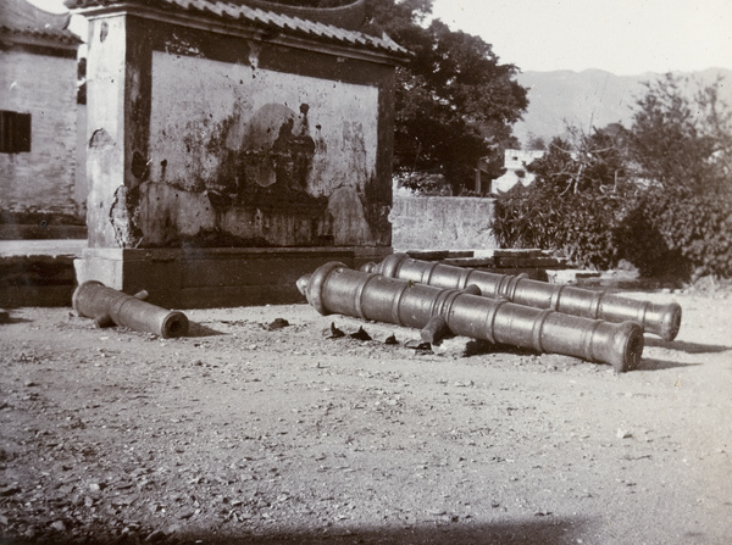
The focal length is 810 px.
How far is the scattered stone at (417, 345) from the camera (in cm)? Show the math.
Edges: (404, 343), (432, 350)
Real span ≈ 27.4 cm
Span in the image = √((432 - 404)² + (350 - 343)²) = 29 px
Distance from the camera = focal length · real span / span in the image = 810 · 27.4 / 29 = 765.3 cm
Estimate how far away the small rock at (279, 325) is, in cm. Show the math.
Edges: (267, 327), (289, 322)
Real span ≈ 23.5 cm
Span in the image = √((289 - 267)² + (327 - 322)²) = 23 px
Distance from the camera = focal length · real span / span in the image = 810 · 23.5 / 23 = 827.6 cm
